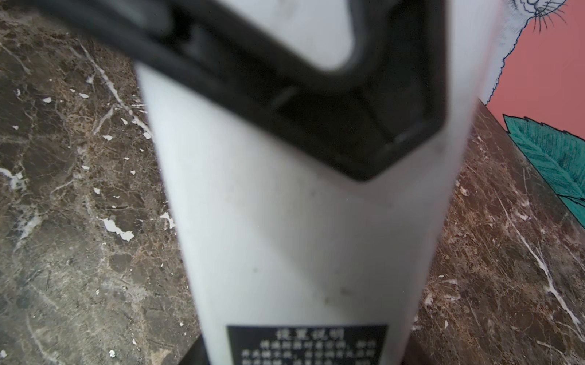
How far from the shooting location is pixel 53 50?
28.6cm

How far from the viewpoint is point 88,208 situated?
0.239m

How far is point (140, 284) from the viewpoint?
0.745 ft

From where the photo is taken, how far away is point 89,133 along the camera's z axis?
263 mm

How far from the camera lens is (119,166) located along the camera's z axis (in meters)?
0.259

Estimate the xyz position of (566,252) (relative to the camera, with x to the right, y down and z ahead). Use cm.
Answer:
(42.4, 10.0, 35.7)

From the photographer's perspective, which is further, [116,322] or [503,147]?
[503,147]

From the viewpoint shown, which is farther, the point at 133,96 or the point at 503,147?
the point at 503,147

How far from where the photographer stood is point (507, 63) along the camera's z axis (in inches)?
16.48

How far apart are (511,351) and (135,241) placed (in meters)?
0.441

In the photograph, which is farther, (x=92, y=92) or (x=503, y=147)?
(x=503, y=147)

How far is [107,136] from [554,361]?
23.05 inches

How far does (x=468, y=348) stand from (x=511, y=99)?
1.339 ft

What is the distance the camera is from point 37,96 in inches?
10.43

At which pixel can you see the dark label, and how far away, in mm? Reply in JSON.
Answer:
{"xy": [305, 346], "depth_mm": 51}

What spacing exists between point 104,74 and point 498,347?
21.74 inches

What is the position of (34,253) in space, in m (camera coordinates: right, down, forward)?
(-0.221, 0.057, 0.219)

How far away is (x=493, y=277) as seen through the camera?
31.3cm
